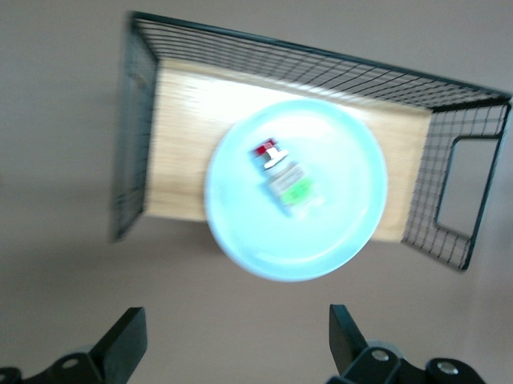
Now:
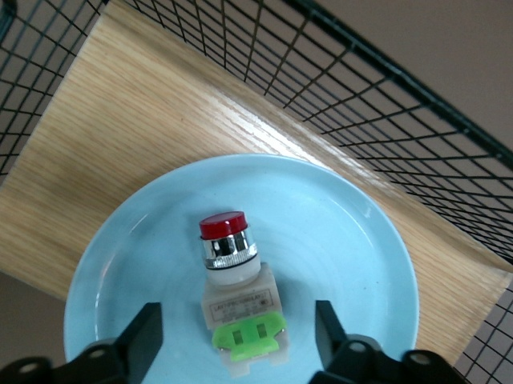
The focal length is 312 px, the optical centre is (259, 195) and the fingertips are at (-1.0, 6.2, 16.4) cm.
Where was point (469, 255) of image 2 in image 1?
[400, 114]
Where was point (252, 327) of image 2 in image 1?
[299, 187]
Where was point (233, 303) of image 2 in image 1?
[285, 179]
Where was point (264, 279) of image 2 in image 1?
[296, 162]
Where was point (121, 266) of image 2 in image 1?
[224, 189]
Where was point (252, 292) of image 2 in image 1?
[292, 170]
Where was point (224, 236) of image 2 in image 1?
[268, 150]
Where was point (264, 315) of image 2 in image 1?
[302, 179]
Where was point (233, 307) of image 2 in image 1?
[286, 181]
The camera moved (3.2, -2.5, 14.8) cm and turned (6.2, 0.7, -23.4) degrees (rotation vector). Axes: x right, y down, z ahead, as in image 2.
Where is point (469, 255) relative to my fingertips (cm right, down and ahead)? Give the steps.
Match in image 1: (400, 114)
Lens distortion: small
With the camera's turn undone = (400, 114) rotated by (-6.2, -0.7, 23.4) degrees = (407, 209)
Parallax in x = 407 - 469 = -62 px
Pixels from centre = 407 - 259 = 148 px
Depth = (focal length · move right - pixels from centre · move ahead) / parallax = (312 · 3.2 - 148 · 14.8) / (-62) = (998.4 - 2190.4) / (-62) = -1192 / (-62) = 19.2 cm
Right of the camera ≈ 13.1 cm
Down from the camera ≈ 3.8 cm
From the fingertips = (right, down, depth) - fingertips = (13.1, 3.8, 19.2) - (-1.0, 6.2, 16.4) = (14.1, -2.4, 2.8) cm
Would closing now pinch that exact spot? no
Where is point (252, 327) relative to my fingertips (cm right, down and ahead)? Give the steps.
Match in image 1: (299, 187)
Lens distortion: small
With the camera's turn undone = (299, 187) rotated by (-6.2, -0.7, 23.4) degrees = (289, 236)
Parallax in y = 236 - 327 = -91 px
Pixels from centre = 236 - 195 = 41 px
Depth = (focal length · move down - pixels from centre · move ahead) / parallax = (312 · (-2.5) - 41 · 14.8) / (-91) = (-780 - 606.8) / (-91) = -1386.8 / (-91) = 15.2 cm
Right of the camera = (x - centre x) · depth / focal length = (252 - 259) · 15.2 / 312 = -0.3 cm
Down from the camera = (y - centre y) · depth / focal length = (327 - 195) · 15.2 / 312 = 6.4 cm
From the fingertips = (right, down, depth) - fingertips = (-0.3, 6.4, 15.2) - (-1.0, 6.2, 16.4) = (0.7, 0.2, -1.2) cm
Would closing now pinch that exact spot? yes
